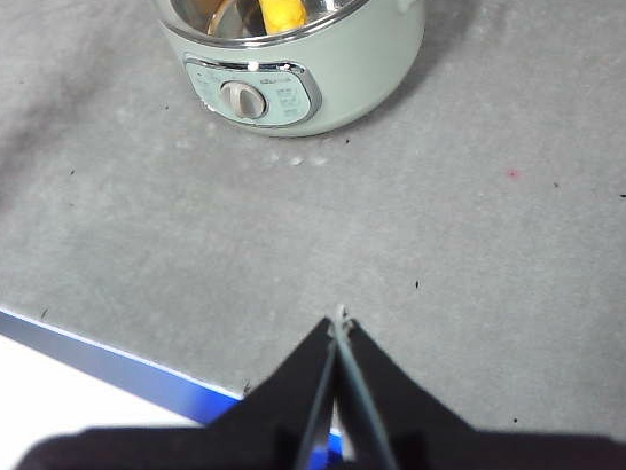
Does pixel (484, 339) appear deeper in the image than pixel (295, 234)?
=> no
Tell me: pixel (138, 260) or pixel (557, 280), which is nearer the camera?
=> pixel (557, 280)
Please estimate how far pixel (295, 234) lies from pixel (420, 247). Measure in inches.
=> 4.5 inches
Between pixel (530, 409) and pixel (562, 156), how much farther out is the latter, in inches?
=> 3.0 inches
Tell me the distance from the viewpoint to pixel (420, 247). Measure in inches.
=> 17.3 inches
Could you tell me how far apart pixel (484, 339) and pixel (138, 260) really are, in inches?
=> 12.7 inches
